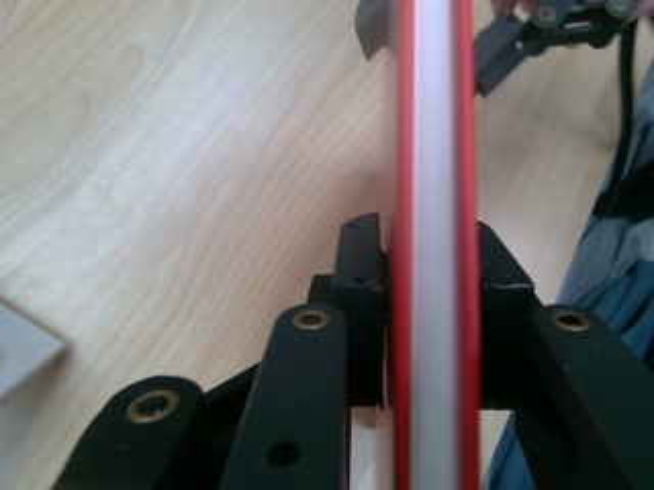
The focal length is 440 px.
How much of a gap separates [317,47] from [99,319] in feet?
0.750

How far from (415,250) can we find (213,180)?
0.232m

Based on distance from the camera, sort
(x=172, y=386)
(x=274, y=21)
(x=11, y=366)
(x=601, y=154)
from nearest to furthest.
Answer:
(x=172, y=386) < (x=11, y=366) < (x=274, y=21) < (x=601, y=154)

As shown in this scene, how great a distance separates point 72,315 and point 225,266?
83mm

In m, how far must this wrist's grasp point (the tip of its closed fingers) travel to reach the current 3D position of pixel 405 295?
0.042

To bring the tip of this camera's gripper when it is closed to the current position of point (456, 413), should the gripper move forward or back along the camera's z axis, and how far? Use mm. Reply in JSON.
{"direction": "back", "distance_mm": 44}

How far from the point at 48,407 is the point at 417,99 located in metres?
0.252

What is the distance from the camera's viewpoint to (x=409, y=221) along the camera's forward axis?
0.071 meters

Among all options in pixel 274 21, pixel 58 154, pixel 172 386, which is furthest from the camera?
pixel 274 21

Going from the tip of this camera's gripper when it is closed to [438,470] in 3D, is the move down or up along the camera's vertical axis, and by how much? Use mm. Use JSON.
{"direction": "down", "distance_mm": 29}

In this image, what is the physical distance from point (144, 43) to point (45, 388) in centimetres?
20.6

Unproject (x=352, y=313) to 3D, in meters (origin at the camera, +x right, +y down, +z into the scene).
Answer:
(0.005, 0.012, 0.079)

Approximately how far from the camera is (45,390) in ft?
0.785

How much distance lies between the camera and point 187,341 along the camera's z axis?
262 millimetres

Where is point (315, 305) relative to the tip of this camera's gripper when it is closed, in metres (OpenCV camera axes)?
(-0.022, 0.004, -0.033)

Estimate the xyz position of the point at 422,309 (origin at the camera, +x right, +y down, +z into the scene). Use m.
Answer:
(0.015, 0.010, 0.069)

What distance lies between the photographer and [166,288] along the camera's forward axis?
0.867 ft

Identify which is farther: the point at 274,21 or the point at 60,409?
the point at 274,21

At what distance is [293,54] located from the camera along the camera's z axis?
314 millimetres

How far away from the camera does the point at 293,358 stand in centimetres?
6.4

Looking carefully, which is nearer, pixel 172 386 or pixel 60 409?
pixel 172 386

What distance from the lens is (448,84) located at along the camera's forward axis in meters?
0.073

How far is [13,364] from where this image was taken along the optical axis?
0.207 metres

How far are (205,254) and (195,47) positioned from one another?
0.135 meters

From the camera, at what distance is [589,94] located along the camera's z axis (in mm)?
399

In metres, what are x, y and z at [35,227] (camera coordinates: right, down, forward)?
(-0.155, -0.009, 0.250)

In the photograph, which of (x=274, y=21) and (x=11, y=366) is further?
(x=274, y=21)
